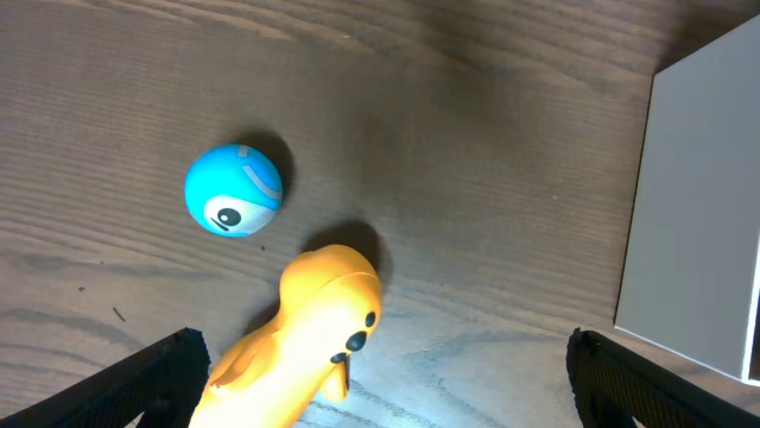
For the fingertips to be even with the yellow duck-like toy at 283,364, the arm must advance 3.3 inches.
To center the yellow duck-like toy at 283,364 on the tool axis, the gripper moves 2.1 inches left and 3.7 inches down.
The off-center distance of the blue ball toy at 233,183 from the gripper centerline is 3.4 inches left.
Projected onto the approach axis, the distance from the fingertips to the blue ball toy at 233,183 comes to 5.4 inches.
